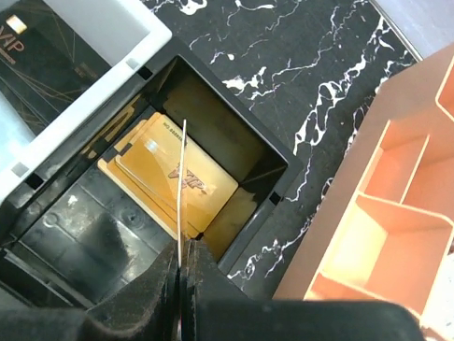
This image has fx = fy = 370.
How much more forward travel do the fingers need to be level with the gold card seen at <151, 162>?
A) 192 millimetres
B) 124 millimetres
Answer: B
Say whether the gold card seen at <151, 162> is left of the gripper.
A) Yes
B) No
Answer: A
